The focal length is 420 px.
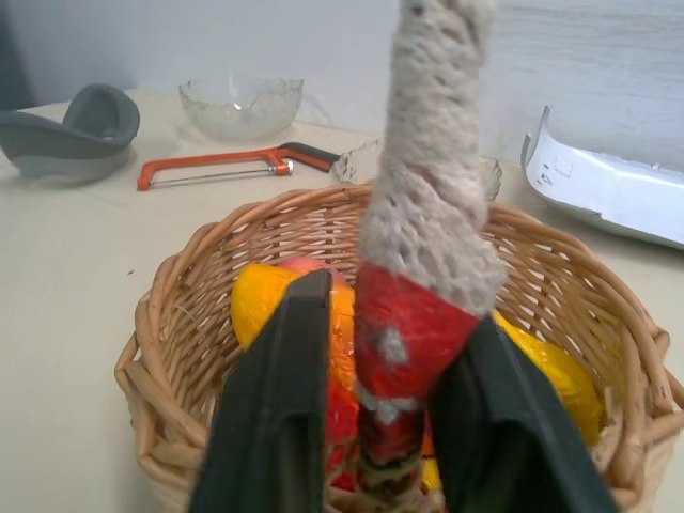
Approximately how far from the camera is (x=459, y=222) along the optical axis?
0.060m

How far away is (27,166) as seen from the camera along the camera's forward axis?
0.420 meters

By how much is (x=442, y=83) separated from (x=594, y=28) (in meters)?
0.574

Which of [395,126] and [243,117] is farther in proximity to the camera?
[243,117]

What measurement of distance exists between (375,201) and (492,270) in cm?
2.0

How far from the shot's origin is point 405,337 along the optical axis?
6.1 centimetres

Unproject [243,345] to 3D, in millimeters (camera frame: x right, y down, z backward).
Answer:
(-38, 36, -170)

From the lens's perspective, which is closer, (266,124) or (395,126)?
(395,126)

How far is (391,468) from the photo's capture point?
7.3 cm

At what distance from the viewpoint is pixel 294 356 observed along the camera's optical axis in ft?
0.202

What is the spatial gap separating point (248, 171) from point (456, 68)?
1.502 feet

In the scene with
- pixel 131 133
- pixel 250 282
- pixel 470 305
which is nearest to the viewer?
pixel 470 305

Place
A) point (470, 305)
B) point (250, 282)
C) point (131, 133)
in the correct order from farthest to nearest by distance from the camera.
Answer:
point (131, 133) → point (250, 282) → point (470, 305)

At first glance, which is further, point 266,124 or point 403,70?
point 266,124

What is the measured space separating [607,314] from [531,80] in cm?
45.7

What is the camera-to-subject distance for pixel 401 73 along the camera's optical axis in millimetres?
65

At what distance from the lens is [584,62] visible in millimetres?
512

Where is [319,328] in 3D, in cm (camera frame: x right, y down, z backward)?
(-0.3, 1.1, -6.7)

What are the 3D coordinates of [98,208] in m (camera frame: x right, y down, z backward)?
(-0.240, -0.048, -0.423)

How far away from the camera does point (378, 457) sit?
0.237ft

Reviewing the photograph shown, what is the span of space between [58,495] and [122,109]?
1.430ft

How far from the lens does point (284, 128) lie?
0.634 metres
